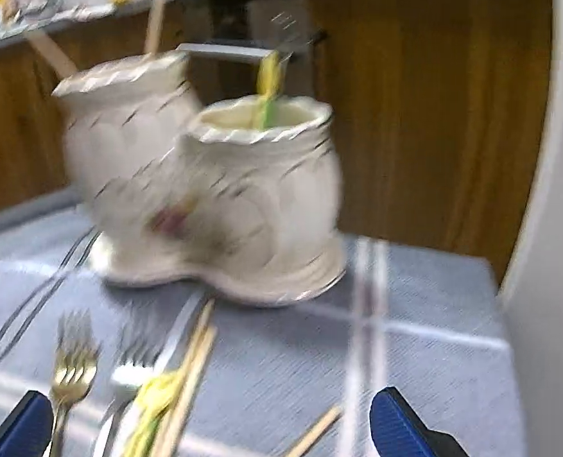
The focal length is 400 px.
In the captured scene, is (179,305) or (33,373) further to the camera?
(179,305)

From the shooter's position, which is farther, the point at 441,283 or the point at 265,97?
the point at 441,283

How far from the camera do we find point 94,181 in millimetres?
213

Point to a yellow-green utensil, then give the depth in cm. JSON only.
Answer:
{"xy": [268, 90], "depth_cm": 24.4}

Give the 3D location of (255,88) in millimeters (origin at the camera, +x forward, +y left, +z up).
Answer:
(791, 46, 294)

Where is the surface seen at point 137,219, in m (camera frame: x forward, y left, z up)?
(0.225, 0.085, 0.006)

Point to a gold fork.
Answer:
[59,436]

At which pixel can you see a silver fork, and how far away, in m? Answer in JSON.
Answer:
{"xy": [110, 431], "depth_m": 0.171}

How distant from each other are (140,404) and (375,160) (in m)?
0.468

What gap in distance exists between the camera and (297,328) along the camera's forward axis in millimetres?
240

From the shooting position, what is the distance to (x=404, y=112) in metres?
0.477

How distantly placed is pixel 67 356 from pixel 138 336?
0.050m

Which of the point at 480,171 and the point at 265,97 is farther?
the point at 480,171

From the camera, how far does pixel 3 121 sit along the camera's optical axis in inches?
46.38

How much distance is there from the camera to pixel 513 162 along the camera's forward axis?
1.174ft

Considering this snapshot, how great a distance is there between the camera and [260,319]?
24.6 cm

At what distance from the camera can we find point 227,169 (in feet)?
0.657

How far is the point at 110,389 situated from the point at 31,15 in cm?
189.1

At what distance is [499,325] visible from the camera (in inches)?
9.42

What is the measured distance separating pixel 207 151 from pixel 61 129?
4.675ft

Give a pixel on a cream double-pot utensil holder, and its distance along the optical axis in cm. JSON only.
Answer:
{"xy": [212, 199], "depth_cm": 20.9}
